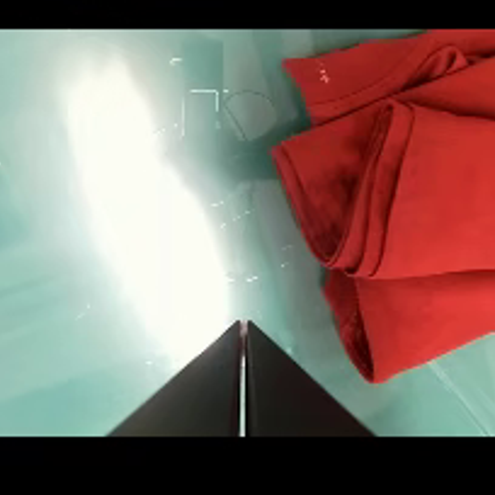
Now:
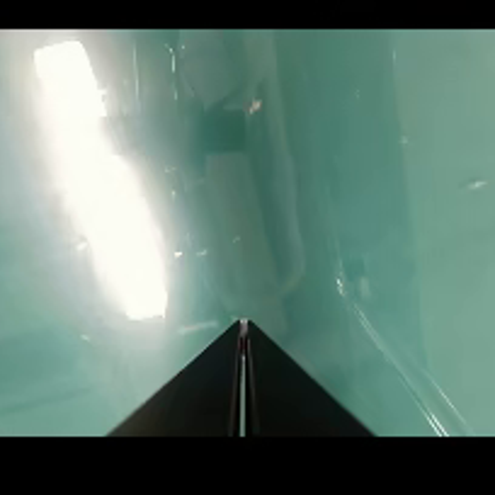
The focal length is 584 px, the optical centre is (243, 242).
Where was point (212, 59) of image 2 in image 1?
[252, 97]
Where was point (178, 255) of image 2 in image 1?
[229, 281]
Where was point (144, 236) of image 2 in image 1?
[196, 264]
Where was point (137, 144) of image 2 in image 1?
[187, 179]
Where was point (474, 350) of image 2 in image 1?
out of view
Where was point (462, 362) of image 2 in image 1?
out of view
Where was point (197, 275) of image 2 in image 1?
[248, 299]
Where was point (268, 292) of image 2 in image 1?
[316, 313]
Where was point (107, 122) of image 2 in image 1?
[159, 161]
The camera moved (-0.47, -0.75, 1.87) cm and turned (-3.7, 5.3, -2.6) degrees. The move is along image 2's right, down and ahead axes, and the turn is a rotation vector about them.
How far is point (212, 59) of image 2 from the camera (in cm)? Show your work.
In image 1: (252, 97)
Lens distortion: small
With the camera's turn undone = (252, 97) rotated by (3.7, -5.3, 2.6) degrees = (205, 55)
Shift in x = 205 - 212 = -7 px, too small to triangulate
Estimated depth ~ 29.5 cm
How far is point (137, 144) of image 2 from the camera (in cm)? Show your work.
In image 1: (187, 179)
Lens distortion: small
With the camera's turn undone = (187, 179) rotated by (3.7, -5.3, 2.6) degrees = (135, 136)
Shift in y = 136 - 144 = -8 px, too small to triangulate
Estimated depth ~ 30.4 cm
